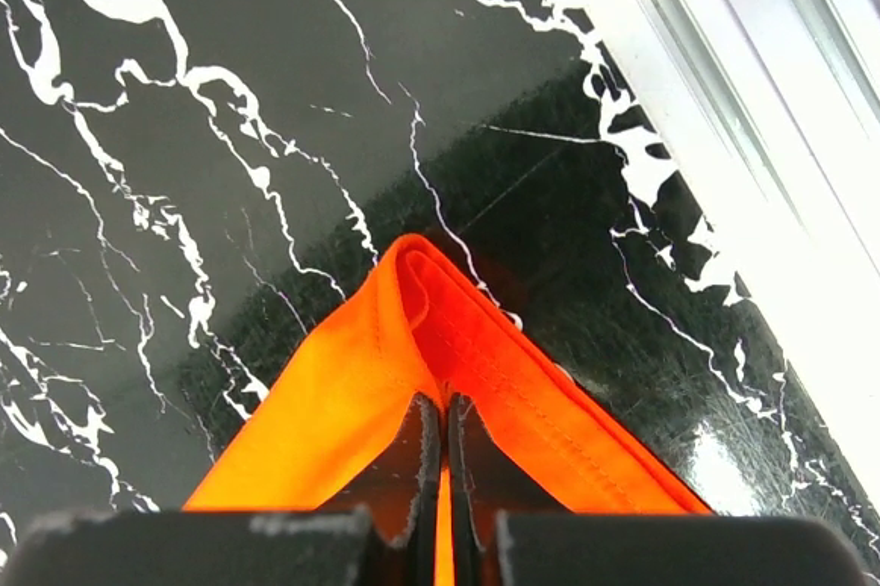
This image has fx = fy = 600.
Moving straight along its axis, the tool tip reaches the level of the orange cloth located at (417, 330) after 3.8 cm.
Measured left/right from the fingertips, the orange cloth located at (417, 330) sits 0.9 cm to the left.
